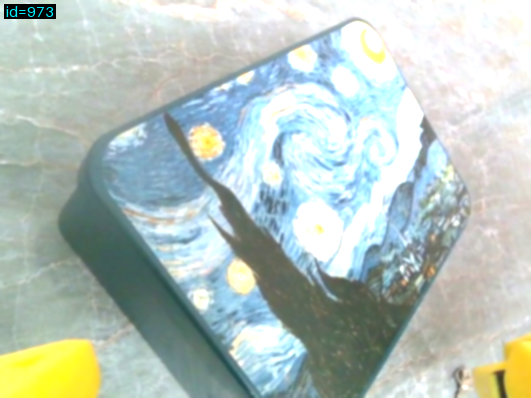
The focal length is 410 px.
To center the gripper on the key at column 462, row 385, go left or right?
right
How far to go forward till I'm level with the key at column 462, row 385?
roughly 15.5 cm
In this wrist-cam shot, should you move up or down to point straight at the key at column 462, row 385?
down
